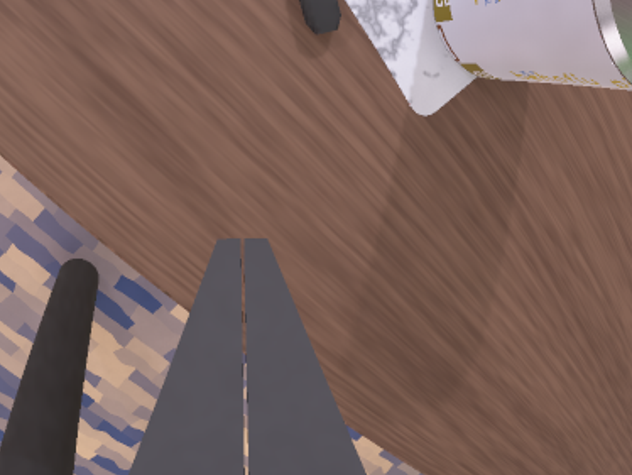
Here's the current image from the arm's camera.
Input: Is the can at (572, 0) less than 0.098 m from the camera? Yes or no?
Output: no
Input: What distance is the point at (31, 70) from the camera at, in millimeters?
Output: 180 mm
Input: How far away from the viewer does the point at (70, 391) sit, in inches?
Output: 23 in
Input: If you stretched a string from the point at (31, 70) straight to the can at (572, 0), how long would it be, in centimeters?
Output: 21 cm
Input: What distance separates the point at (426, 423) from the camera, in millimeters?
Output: 317 mm
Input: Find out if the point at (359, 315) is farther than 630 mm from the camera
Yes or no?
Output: no
